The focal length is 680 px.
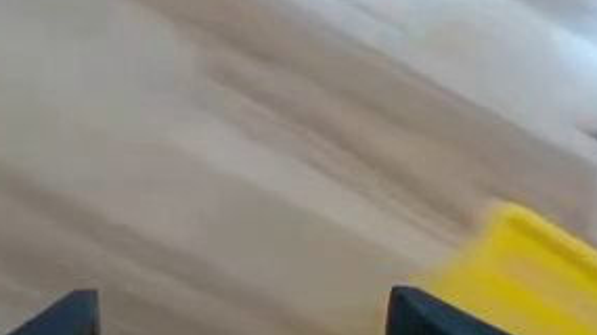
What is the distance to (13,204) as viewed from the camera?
8.20 inches

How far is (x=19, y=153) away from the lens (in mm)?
214

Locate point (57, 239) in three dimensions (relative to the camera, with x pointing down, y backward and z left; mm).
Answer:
(23, -211, 78)

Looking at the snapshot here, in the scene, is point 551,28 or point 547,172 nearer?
point 547,172

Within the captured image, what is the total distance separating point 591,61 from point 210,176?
0.635 ft

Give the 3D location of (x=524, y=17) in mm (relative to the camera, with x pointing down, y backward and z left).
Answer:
(-66, -328, -99)

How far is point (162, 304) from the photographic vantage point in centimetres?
21.9

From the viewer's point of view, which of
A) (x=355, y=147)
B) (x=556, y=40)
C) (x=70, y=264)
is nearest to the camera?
(x=70, y=264)

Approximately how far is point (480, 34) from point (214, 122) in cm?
13.2

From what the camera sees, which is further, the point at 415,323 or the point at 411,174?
the point at 411,174

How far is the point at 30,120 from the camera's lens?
0.219 meters

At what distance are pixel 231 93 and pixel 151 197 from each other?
0.172 feet

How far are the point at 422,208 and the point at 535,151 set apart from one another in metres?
0.063

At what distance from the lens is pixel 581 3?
347 millimetres

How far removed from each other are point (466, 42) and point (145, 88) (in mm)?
144

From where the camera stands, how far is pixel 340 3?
29.1cm

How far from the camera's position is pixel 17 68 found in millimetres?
223

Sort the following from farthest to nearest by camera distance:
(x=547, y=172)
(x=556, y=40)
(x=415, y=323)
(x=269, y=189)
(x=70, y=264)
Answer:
(x=556, y=40) → (x=547, y=172) → (x=269, y=189) → (x=70, y=264) → (x=415, y=323)

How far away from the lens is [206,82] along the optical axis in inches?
9.93

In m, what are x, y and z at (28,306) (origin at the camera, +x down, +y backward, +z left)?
(0.043, -0.201, 0.084)

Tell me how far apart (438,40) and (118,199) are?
155 mm

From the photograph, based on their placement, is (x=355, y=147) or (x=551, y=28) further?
(x=551, y=28)

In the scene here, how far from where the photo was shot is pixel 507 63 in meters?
0.313
